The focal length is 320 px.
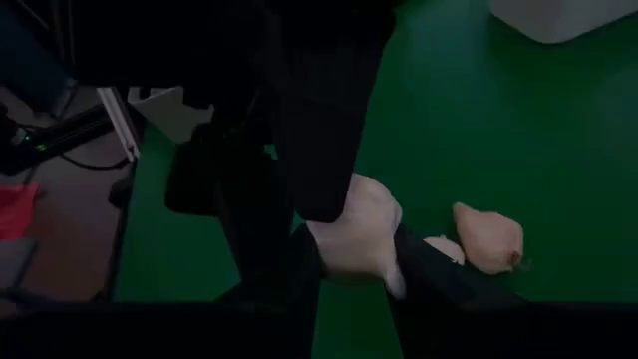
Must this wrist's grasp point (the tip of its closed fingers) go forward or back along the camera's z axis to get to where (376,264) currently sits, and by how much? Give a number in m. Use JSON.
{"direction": "back", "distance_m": 0.022}

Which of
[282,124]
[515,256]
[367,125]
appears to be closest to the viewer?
[282,124]

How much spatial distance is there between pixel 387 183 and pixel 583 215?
0.153m

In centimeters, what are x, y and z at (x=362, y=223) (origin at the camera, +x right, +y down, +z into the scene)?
(1.1, 1.1, 8.8)

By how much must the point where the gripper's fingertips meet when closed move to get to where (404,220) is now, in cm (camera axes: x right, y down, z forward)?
(6.1, 1.5, 17.4)

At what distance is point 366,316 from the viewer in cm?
24.5

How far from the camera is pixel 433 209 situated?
0.281 metres

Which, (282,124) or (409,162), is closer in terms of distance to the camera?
(282,124)

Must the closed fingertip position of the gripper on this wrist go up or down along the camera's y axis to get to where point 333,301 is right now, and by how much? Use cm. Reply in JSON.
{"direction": "down", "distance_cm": 7.7}

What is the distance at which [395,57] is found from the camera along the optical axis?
1.399ft

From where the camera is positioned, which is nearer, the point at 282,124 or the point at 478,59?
the point at 282,124

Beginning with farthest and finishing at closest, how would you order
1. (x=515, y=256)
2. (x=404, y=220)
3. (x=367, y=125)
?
(x=367, y=125) → (x=404, y=220) → (x=515, y=256)

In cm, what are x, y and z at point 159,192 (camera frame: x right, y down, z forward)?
(-20.3, 1.3, 40.3)

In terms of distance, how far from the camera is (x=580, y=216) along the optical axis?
0.793 ft

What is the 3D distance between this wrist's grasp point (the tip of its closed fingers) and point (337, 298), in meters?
0.169

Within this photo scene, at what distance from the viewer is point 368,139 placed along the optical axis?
0.354 m

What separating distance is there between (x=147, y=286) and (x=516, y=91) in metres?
0.426

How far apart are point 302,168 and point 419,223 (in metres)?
0.217

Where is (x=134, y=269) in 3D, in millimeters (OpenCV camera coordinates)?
(-199, 93, 341)

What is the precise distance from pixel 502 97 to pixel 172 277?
15.03 inches

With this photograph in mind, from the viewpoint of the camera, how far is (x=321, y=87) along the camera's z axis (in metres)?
0.094

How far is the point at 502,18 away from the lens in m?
0.399

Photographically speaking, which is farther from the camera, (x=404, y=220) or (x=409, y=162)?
(x=409, y=162)

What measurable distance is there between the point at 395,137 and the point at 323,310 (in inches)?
7.44

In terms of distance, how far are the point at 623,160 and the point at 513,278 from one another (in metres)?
0.139

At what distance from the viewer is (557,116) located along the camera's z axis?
30.0 cm

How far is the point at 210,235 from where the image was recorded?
33.8cm
